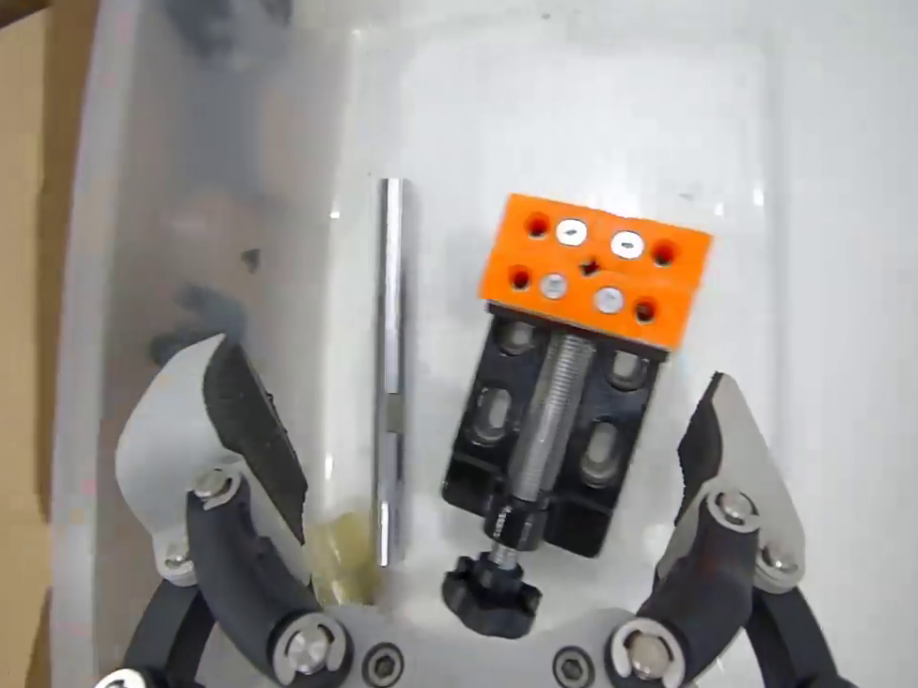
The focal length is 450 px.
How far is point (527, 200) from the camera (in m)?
0.123
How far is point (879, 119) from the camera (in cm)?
14.7
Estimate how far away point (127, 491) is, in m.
0.083
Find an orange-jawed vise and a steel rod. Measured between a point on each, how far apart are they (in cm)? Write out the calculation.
Orange-jawed vise: pixel (591, 274), depth ≈ 11.9 cm
Steel rod: pixel (390, 375), depth ≈ 17.8 cm
Difference across the image ≈ 7.0 cm
Depth difference = 17.8 - 11.9 = 5.9 cm
Total distance = √(difference across the image² + depth difference²) = √(7.0² + 5.9²) = 9.2 cm
